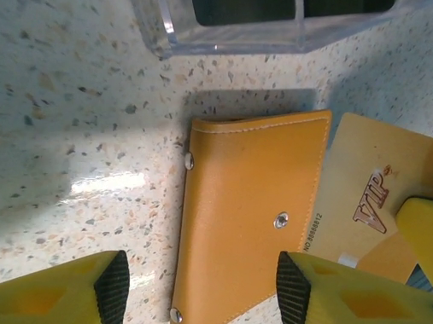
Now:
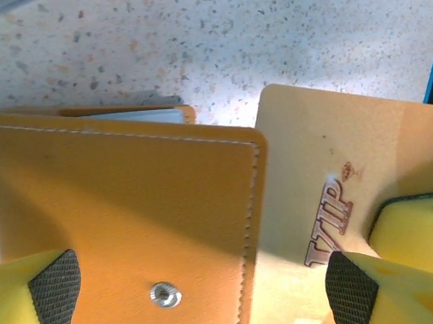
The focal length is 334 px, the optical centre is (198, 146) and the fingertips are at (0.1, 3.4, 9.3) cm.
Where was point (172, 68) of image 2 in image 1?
[317, 91]
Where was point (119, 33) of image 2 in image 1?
[292, 58]
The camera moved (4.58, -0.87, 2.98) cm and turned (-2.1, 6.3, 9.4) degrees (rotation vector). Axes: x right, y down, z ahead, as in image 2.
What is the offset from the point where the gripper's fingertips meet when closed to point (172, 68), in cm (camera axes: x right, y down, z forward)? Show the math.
Same point in image 1: (317, 91)
Lens distortion: small
Without the rotation = (317, 91) rotated by (2.1, -6.3, -9.4) degrees = (267, 65)
Parallax in x = 267 - 172 = 95 px
Pixels from centre = 267 - 198 = 69 px
Depth = (focal length * move right - pixels from centre * move ahead) / parallax = (334 * 4.58 - 69 * 2.98) / 95 = (1529.72 - 205.62) / 95 = 1324.1 / 95 = 13.9 cm
Right of the camera = (x - centre x) * depth / focal length = (172 - 198) * 13.9 / 334 = -1.1 cm
Down from the camera = (y - centre y) * depth / focal length = (68 - 146) * 13.9 / 334 = -3.2 cm
From the fingertips = (right, down, depth) - fingertips = (-1.1, -3.2, 13.9) - (0.1, 3.4, 9.3) = (-1.2, -6.6, 4.6) cm
Between the fingers? no
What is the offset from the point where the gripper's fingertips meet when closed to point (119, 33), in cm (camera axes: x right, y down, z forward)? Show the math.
Same point in image 1: (292, 58)
Lens distortion: small
Without the rotation = (292, 58) rotated by (2.1, -6.3, -9.4) degrees = (238, 36)
Parallax in x = 238 - 119 = 119 px
Pixels from centre = 238 - 198 = 40 px
Depth = (focal length * move right - pixels from centre * move ahead) / parallax = (334 * 4.58 - 40 * 2.98) / 119 = (1529.72 - 119.2) / 119 = 1410.52 / 119 = 11.9 cm
Right of the camera = (x - centre x) * depth / focal length = (119 - 198) * 11.9 / 334 = -2.8 cm
Down from the camera = (y - centre y) * depth / focal length = (33 - 146) * 11.9 / 334 = -4.0 cm
From the fingertips = (right, down, depth) - fingertips = (-2.8, -4.0, 11.9) - (0.1, 3.4, 9.3) = (-2.9, -7.4, 2.6) cm
Between the fingers? no
